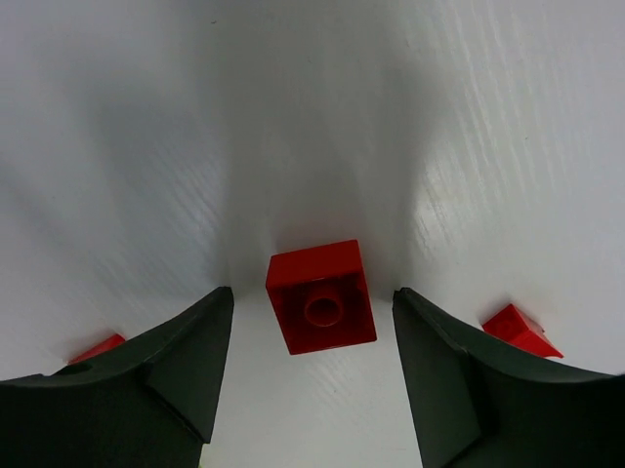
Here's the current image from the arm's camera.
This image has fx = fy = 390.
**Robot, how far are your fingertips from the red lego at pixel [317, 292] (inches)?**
0.9 inches

